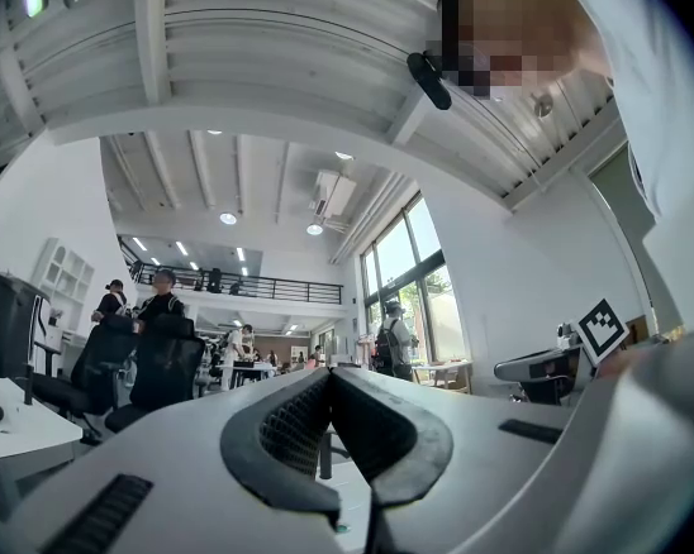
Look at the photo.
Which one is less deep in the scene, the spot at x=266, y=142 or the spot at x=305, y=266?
spot at x=266, y=142
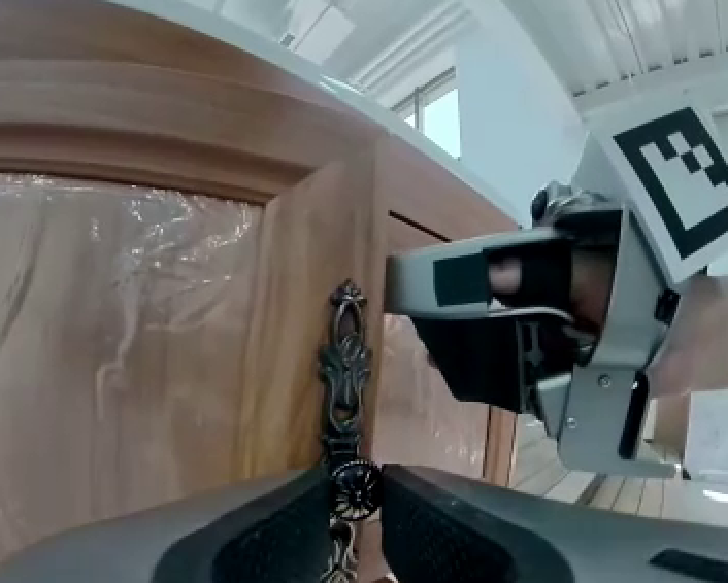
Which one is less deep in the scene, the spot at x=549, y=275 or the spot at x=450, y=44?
spot at x=549, y=275
